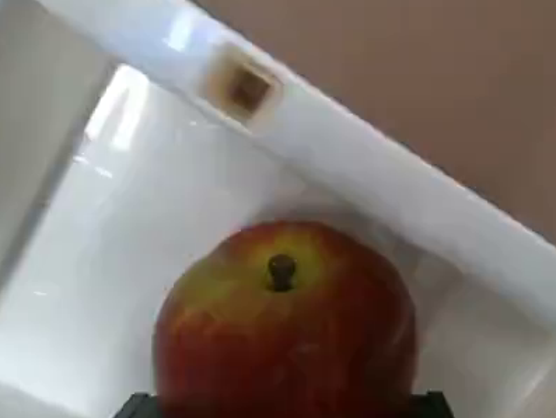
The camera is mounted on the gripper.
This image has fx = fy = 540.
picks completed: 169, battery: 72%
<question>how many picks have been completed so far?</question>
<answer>169 picks</answer>
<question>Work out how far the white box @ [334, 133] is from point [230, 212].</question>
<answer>4.5 inches</answer>
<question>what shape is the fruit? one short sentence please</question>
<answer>it's roundish, with a dip at the top around the stem.</answer>
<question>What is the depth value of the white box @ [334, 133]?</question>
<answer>3.0 inches</answer>
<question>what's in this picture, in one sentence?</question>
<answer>a red apple with a yellowish-green patch around its stem sits in a shiny white container, with a brownish surface beyond the edge.</answer>
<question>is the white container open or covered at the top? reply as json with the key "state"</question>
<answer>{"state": "open"}</answer>
